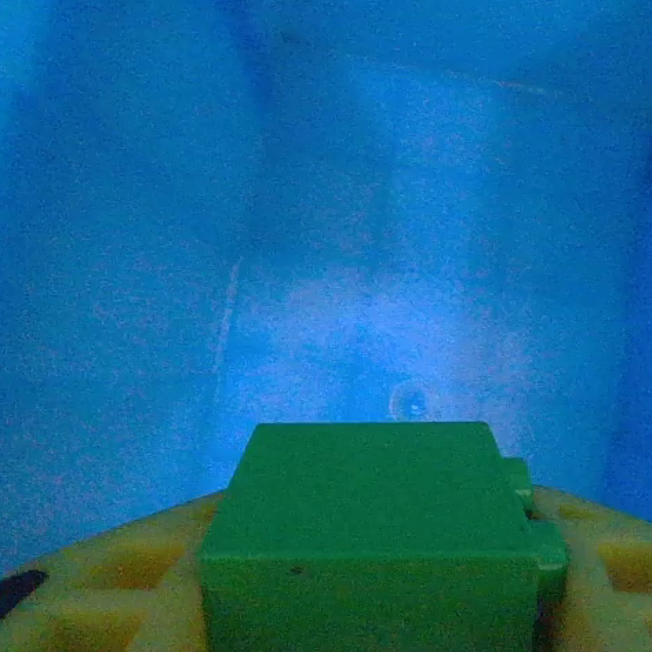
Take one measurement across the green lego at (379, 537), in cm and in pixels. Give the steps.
Real size ≈ 4.4 cm
Edge pixels: (206, 537), (560, 537)
Size in the image = 560 − 206 = 354 px
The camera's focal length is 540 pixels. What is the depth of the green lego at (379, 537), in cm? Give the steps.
Depth = focal length × real size / size in the image = 540 × 4.4 / 354 = 6.7 cm
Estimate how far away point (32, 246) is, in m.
0.080
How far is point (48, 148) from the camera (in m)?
0.080
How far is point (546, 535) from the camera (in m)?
0.071
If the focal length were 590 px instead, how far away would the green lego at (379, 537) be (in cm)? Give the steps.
Depth = focal length × real size / size in the image = 590 × 4.4 / 354 = 7.3 cm
